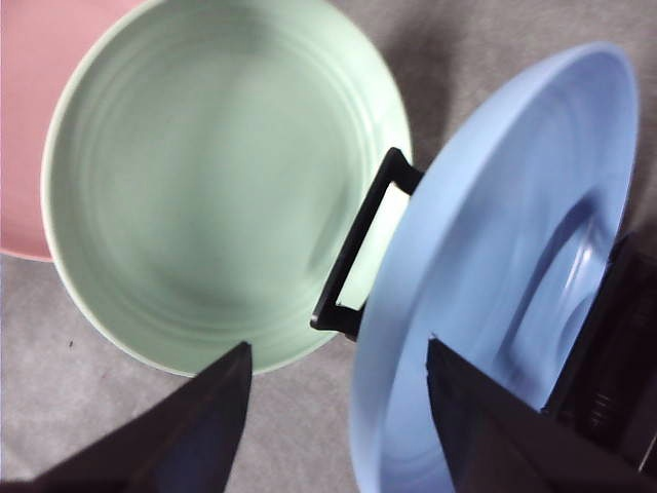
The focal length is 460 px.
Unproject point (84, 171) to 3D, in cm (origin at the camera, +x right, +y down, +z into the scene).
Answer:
(-10.7, -3.1, 19.7)

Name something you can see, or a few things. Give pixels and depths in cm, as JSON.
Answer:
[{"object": "green plate", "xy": [221, 186], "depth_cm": 25.2}]

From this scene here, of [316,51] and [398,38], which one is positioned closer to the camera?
[316,51]

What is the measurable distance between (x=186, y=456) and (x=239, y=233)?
0.617 ft

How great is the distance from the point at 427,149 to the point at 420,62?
0.064 m

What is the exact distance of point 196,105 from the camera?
9.11 inches

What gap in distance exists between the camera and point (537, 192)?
7.65 inches

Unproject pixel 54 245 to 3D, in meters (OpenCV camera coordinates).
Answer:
(-0.113, 0.000, 0.186)

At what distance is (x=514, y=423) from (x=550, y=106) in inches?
4.53

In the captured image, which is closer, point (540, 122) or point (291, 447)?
point (540, 122)

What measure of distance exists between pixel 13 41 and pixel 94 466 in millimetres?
320

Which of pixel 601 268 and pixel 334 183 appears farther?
pixel 334 183

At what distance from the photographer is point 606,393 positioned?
0.243 meters

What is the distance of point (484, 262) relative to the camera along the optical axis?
0.193 metres

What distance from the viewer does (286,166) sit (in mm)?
268

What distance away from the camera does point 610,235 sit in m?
0.240

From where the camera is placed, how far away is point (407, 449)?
0.544ft

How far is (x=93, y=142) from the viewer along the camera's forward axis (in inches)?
7.77
